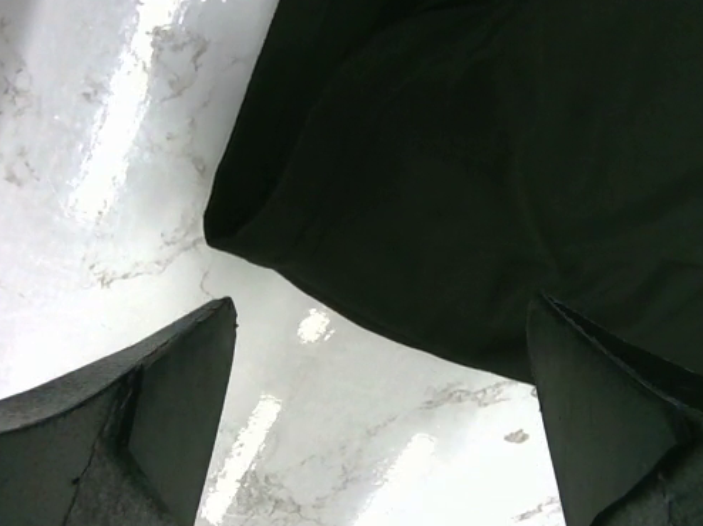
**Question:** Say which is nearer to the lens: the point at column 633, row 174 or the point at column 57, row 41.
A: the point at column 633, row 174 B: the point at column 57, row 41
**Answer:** B

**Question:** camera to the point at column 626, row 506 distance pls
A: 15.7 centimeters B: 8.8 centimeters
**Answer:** B

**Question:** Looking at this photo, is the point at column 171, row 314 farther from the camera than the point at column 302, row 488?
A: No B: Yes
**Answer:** A

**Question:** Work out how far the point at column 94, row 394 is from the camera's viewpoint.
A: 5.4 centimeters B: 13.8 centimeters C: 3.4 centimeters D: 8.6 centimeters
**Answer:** D

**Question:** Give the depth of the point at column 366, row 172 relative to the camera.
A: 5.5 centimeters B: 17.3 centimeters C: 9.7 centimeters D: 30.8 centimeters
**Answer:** B

